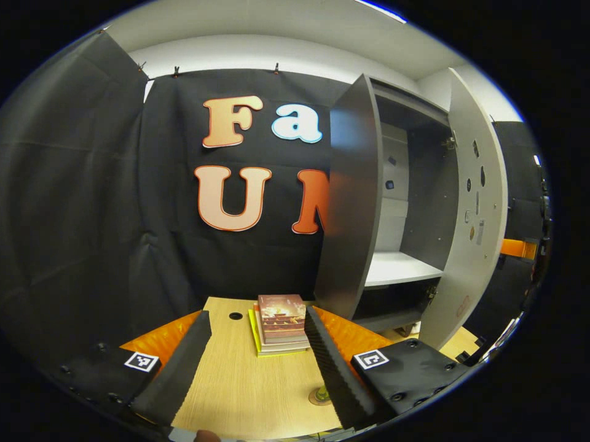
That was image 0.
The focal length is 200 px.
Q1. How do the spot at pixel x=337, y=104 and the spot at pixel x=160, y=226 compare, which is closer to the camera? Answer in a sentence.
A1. That would be the spot at pixel x=337, y=104.

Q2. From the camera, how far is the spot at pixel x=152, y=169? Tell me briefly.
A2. Depth: 27.0 inches.

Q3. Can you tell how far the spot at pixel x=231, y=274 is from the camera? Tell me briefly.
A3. Around 34.6 inches.

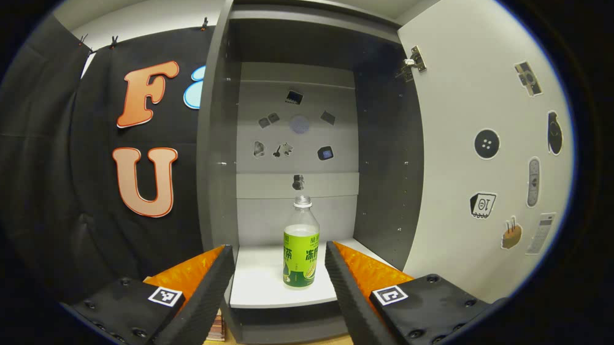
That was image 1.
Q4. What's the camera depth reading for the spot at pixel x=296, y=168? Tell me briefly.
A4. About 22.0 inches.

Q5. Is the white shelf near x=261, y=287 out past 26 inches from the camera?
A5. No.

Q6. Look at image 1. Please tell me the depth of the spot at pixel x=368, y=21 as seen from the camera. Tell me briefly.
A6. About 11.5 inches from the camera.

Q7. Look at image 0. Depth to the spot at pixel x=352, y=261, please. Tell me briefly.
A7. Close to 20.4 inches.

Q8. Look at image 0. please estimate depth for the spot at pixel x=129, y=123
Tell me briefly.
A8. Depth: 20.4 inches.

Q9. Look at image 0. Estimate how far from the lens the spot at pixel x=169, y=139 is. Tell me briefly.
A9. About 28.0 inches from the camera.

